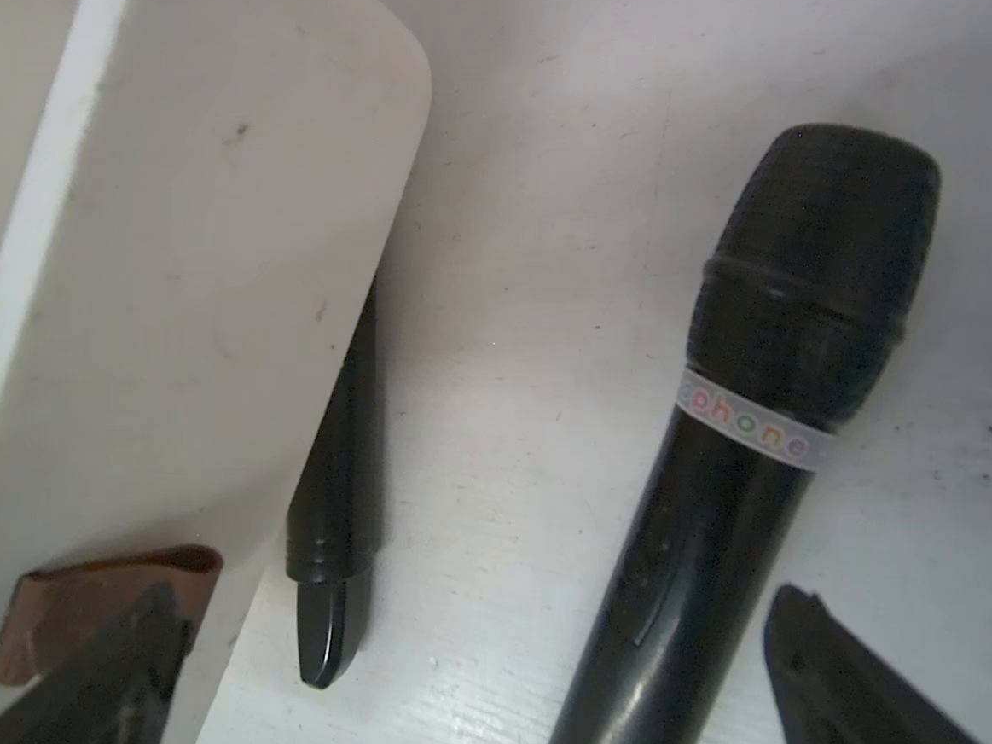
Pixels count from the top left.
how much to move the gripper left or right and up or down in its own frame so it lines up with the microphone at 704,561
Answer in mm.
right by 54 mm / down by 24 mm

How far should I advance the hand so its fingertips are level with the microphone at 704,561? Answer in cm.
3.1 cm

